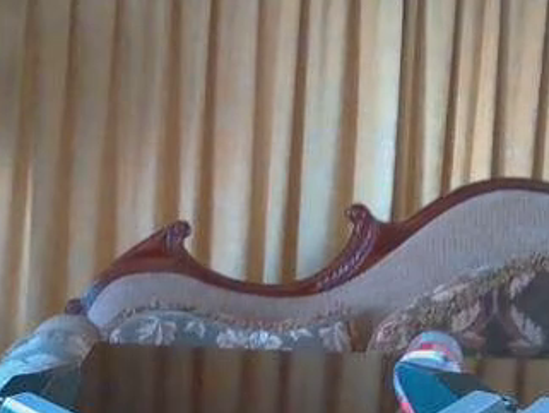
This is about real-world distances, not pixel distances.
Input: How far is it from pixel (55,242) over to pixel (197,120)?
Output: 0.73 m
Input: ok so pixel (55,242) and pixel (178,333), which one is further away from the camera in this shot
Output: Pixel (55,242)
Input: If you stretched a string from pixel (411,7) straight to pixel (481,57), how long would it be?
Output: 0.35 m
